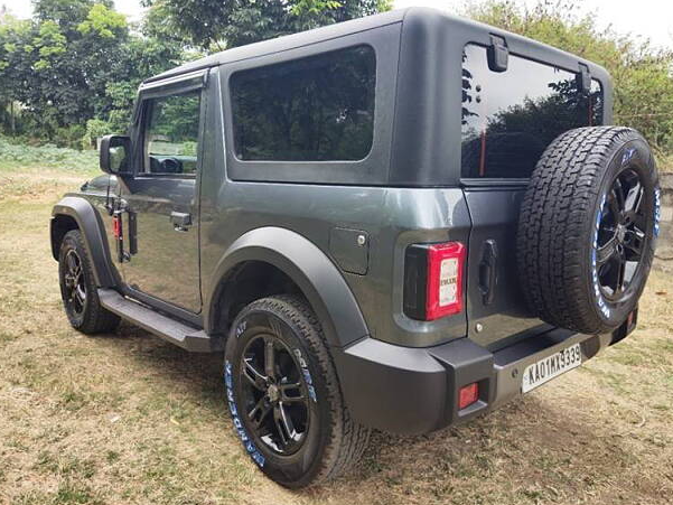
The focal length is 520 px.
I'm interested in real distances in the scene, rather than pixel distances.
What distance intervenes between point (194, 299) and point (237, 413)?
698 mm

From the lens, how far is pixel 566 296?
73.8 inches

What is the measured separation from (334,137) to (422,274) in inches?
27.5

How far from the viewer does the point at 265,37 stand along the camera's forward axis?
553 inches

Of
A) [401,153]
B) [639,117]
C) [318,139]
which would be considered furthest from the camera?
[639,117]

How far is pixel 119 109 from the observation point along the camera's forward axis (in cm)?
2762

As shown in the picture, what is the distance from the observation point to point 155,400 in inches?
120

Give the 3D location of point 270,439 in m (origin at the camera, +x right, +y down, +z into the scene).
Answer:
(-0.30, 0.84, 2.35)

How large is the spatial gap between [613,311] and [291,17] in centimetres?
1353

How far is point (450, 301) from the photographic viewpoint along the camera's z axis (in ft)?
6.03

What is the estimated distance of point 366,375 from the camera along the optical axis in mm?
1837

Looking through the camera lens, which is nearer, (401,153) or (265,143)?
(401,153)

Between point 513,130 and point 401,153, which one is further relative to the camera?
point 513,130

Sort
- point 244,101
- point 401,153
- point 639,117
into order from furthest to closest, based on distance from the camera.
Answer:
point 639,117 > point 244,101 > point 401,153

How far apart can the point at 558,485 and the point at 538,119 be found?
163 centimetres

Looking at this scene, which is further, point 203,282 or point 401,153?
point 203,282

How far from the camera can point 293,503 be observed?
2.17 meters

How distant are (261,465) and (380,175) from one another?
1398 mm

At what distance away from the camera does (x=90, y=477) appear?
7.53 ft

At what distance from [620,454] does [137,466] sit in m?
2.32

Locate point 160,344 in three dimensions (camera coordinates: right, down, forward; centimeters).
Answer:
(-133, 70, 398)

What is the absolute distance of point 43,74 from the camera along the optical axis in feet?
101

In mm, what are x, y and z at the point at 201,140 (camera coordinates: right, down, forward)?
(-713, -590, 2752)
